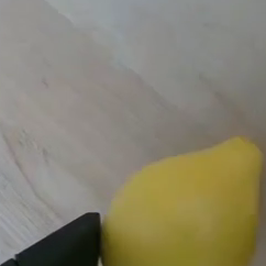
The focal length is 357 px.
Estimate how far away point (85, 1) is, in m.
0.120
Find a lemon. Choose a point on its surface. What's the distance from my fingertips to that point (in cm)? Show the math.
Where the fingertips would meet: at (195, 230), depth ≈ 11.0 cm
Lemon: at (185, 228), depth ≈ 9.3 cm
Forward = object depth - fingertip depth = 9.3 - 11.0 = -1.7 cm
Right of the fingertips ≈ -0.4 cm
Down from the fingertips ≈ -0.3 cm
Straight-line distance = √(forward² + right² + down²) = √((-1.7)² + (-0.4)² + (-0.3)²) = 1.8 cm
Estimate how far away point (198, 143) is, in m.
0.118
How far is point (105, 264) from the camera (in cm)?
10.2
